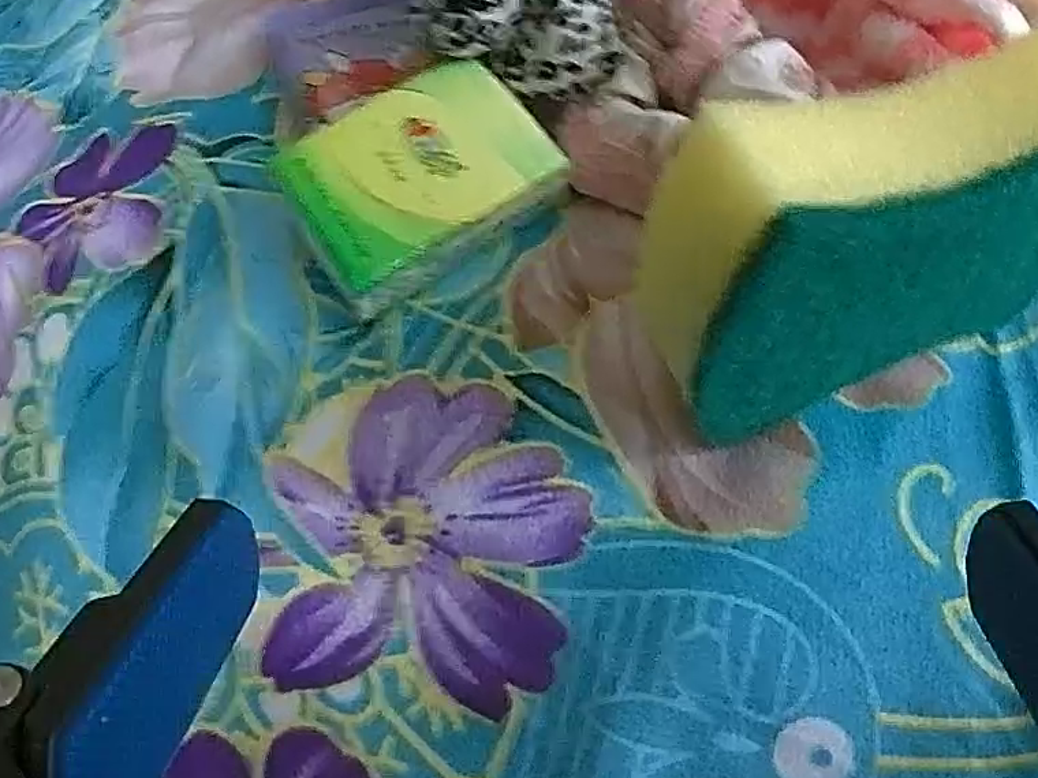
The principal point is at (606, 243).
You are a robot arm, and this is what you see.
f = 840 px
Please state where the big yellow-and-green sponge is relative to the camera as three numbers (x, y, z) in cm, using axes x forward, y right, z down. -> (12.1, 4.2, -0.6)
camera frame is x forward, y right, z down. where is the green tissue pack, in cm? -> (19.5, -4.5, -2.2)
